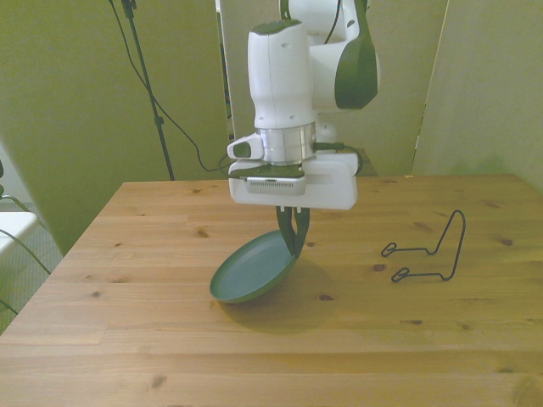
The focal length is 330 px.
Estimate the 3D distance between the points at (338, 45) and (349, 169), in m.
0.181
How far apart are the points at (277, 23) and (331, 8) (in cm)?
22.6
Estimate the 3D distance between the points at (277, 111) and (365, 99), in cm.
14.3
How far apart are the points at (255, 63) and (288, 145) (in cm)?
11.1
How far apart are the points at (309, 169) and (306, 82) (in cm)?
11.6
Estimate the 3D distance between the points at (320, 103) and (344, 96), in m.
0.039
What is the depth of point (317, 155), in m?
0.469
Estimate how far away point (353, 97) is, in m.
0.472
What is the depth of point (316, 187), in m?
0.474
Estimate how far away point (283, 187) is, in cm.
49.5
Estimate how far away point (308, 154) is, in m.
0.458
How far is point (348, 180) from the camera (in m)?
0.452
